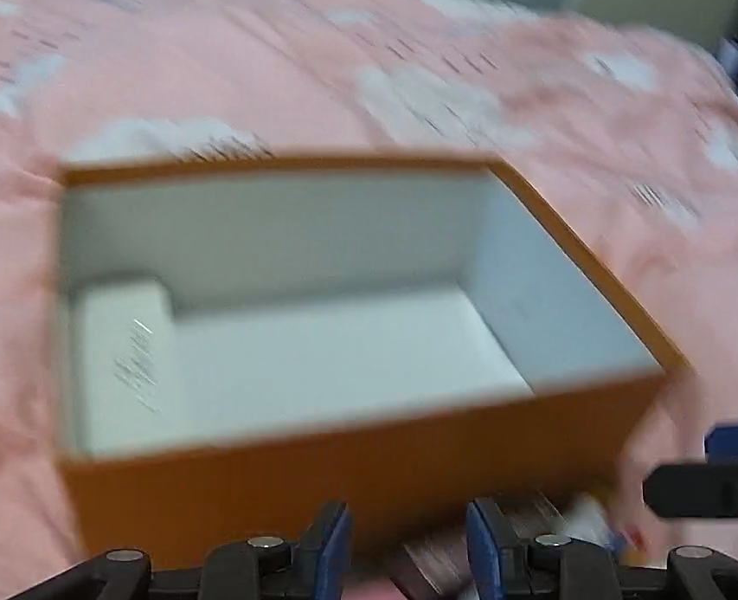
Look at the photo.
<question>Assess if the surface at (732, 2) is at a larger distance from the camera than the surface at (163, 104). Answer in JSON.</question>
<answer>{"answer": true}</answer>
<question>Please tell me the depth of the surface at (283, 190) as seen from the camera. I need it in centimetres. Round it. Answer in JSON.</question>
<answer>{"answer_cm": 36}</answer>
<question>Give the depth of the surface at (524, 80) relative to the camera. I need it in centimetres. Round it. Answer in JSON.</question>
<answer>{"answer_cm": 73}</answer>
